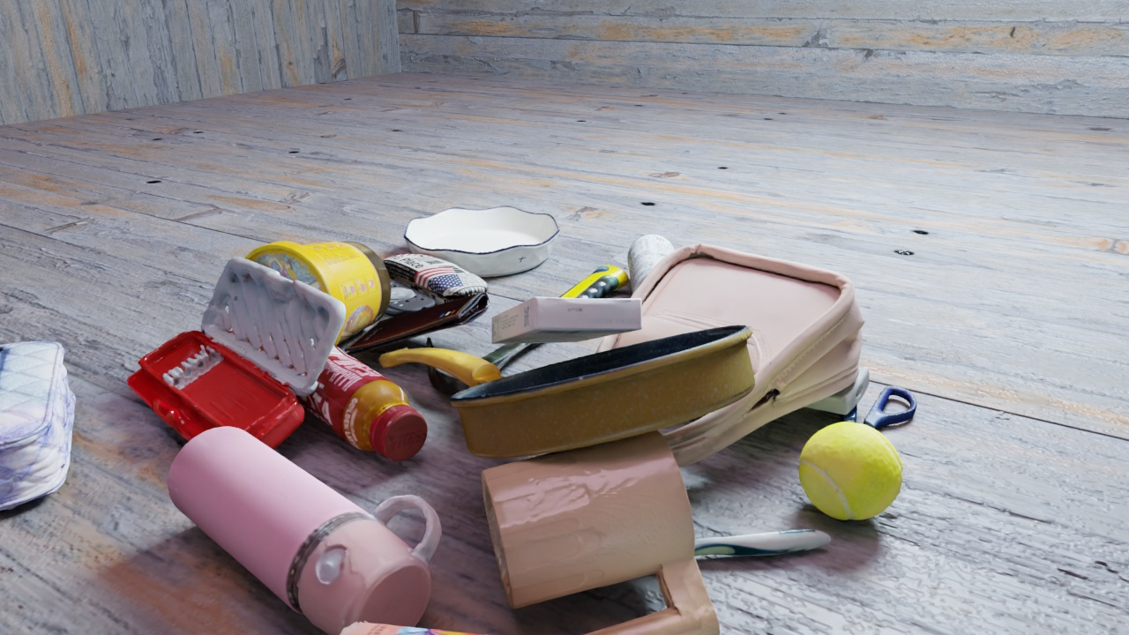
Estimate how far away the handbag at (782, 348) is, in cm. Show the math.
Opposite edges: (599, 349), (863, 319)
True size ≈ 21.7 cm
Size in the image = √((863 − 599)² + (349 − 319)²) = 266 px
Focal length ≈ 810 px
Distance = focal length × true size / size in the image = 810 × 21.7 / 266 = 66.1 cm
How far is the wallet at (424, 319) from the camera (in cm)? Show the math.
Opposite edges: (342, 347), (487, 305)
True size ≈ 14.7 cm
Size in the image = √((487 − 342)² + (347 − 305)²) = 151 px
Distance = focal length × true size / size in the image = 810 × 14.7 / 151 = 78.9 cm
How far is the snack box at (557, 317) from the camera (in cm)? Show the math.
Opposite edges: (491, 321), (641, 318)
True size ≈ 12.4 cm
Size in the image = √((641 − 491)² + (321 − 318)²) = 150 px
Distance = focal length × true size / size in the image = 810 × 12.4 / 150 = 67.0 cm
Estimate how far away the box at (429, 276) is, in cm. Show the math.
Opposite edges: (387, 257), (484, 293)
True size ≈ 12.0 cm
Size in the image = √((484 − 387)² + (293 − 257)²) = 103 px
Distance = focal length × true size / size in the image = 810 × 12.0 / 103 = 94.4 cm
